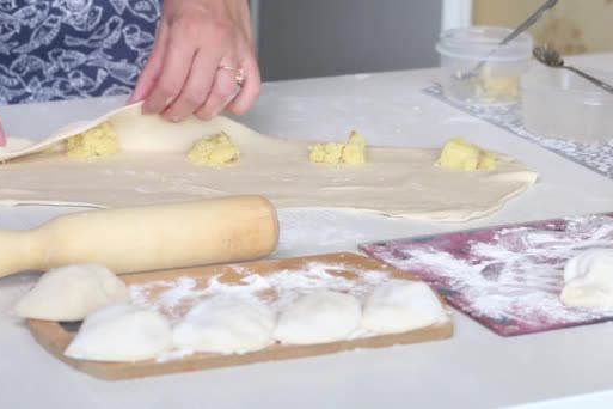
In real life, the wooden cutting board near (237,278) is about 30 centimetres long.
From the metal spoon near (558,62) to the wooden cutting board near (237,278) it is 69 centimetres.
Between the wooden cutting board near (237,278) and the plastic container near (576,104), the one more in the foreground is the wooden cutting board.
